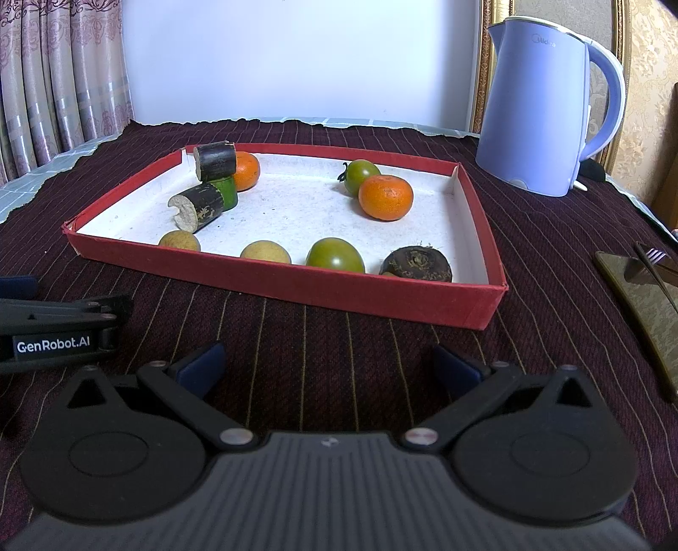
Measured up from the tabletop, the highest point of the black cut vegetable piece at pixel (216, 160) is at 57 millimeters.
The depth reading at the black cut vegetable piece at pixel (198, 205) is 228 millimeters.
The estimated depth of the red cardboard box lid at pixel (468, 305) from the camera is 154 millimeters.
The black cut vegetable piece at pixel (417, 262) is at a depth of 176 millimeters.
